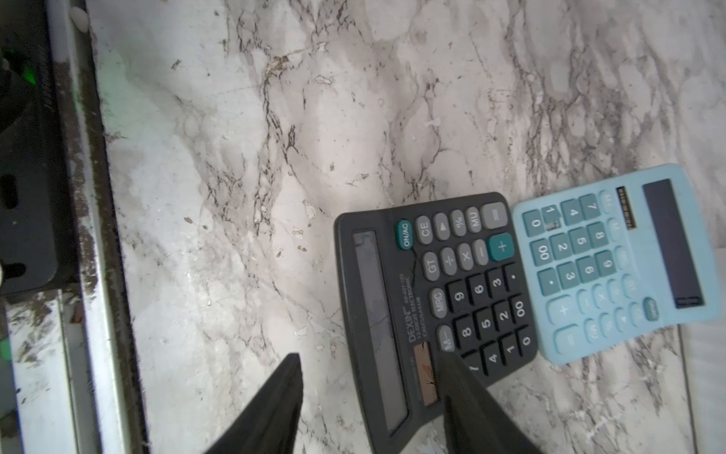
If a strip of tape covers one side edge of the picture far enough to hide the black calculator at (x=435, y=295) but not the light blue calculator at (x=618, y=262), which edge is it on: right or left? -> Left.
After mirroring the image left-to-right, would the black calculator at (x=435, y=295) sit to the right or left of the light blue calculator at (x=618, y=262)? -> Right.
